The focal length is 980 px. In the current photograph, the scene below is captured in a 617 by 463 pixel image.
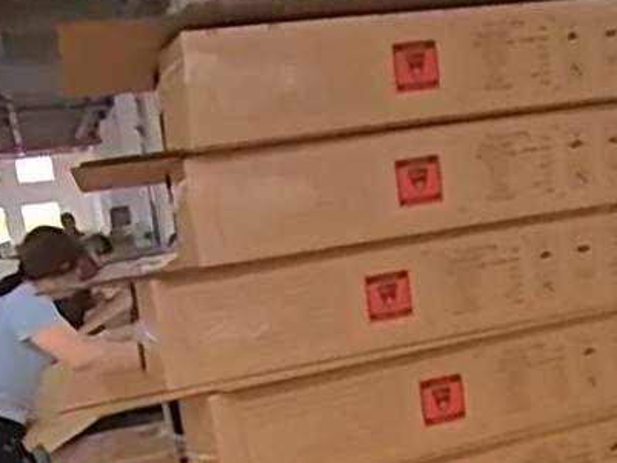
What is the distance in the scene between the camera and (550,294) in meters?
1.810

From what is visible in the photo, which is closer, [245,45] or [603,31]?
[245,45]

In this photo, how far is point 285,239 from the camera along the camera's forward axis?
5.944 ft

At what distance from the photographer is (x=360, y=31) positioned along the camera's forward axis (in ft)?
5.405

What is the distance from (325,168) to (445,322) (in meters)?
0.349

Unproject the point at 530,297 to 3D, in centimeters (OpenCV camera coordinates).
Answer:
(41.0, 12.2, 179.3)

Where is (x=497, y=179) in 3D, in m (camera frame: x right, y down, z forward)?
(0.345, -0.096, 1.780)

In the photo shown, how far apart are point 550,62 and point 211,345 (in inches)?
31.46

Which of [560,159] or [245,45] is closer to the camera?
[245,45]

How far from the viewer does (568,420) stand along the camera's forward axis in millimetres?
1777

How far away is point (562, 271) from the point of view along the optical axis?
5.953 ft

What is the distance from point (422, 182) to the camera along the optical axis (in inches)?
68.27

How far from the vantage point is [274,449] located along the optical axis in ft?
5.361

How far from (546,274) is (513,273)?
0.079 m

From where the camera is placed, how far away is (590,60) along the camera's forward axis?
1.828 meters

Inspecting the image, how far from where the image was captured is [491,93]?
1.794m

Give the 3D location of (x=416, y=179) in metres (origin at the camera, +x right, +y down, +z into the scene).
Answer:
(0.190, -0.092, 1.731)

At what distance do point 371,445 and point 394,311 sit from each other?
0.780 feet

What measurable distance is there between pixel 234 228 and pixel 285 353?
24.6cm

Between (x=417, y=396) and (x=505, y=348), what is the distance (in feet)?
0.605
